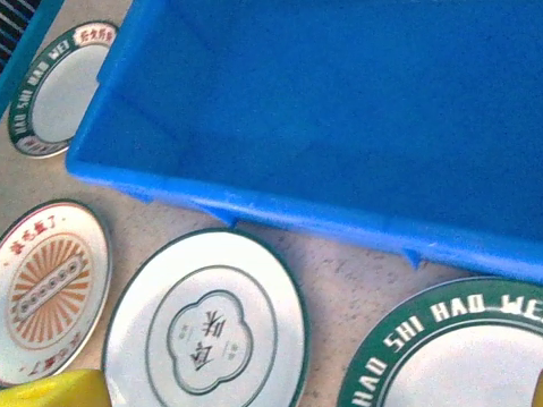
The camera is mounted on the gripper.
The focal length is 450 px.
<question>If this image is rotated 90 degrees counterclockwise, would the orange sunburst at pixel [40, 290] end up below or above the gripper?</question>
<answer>below</answer>
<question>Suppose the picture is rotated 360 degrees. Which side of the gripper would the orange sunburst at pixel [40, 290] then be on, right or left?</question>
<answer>left</answer>
